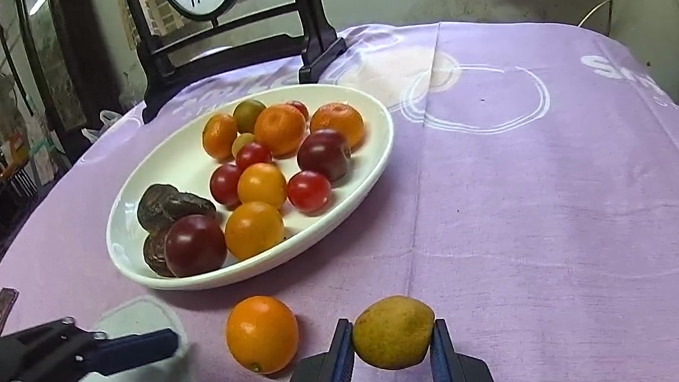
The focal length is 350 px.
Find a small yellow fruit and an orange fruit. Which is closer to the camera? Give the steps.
Small yellow fruit: pixel (391, 335), depth ~ 10.8 cm
Orange fruit: pixel (263, 330), depth ~ 15.0 cm
Comparison: 10.8 < 15.0
Answer: small yellow fruit
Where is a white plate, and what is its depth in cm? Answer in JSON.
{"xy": [178, 161], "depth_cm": 30.7}
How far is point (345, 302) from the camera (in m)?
0.189
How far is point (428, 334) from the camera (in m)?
0.112
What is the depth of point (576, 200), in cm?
20.5
